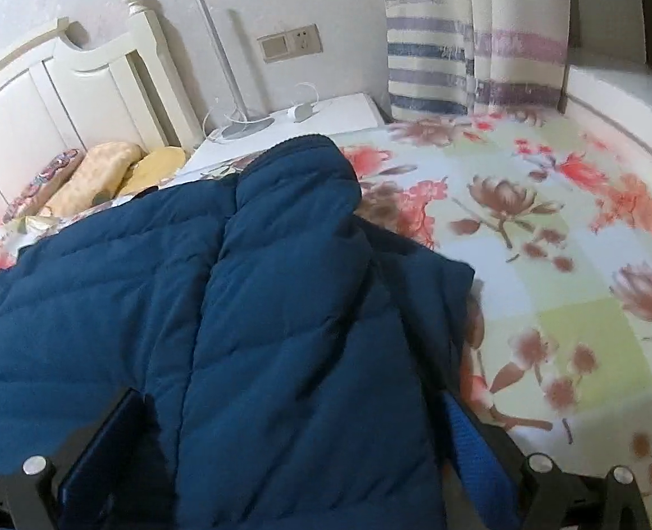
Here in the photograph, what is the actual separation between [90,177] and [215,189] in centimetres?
91.9

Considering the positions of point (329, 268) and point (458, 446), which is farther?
point (329, 268)

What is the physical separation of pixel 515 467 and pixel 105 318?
0.503 ft

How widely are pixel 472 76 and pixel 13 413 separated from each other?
2.167ft

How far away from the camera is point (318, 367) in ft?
0.320

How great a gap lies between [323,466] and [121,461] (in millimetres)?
61

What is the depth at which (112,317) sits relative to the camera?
12.3 centimetres

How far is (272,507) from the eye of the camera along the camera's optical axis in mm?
76

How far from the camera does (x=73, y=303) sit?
130mm

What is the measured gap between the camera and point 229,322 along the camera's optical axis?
4.39 inches

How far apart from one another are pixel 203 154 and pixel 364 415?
0.924 m

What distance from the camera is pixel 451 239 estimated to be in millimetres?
202

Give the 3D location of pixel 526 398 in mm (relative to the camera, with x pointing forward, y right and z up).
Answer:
(121, 86, -53)

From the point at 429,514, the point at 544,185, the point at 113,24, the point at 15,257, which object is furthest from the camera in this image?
the point at 113,24

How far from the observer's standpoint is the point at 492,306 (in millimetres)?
160

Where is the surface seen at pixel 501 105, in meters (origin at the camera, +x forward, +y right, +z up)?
(0.329, 0.202, 0.182)

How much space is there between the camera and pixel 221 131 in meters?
0.986

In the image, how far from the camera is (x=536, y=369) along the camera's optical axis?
0.129 meters

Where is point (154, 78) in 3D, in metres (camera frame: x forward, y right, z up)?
(0.863, -0.502, 0.587)

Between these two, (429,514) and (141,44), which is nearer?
(429,514)

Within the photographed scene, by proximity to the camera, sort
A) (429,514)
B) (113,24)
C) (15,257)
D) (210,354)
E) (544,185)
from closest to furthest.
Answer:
(429,514), (210,354), (544,185), (15,257), (113,24)

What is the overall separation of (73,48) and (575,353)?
1.353 metres

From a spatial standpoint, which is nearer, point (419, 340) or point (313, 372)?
point (313, 372)
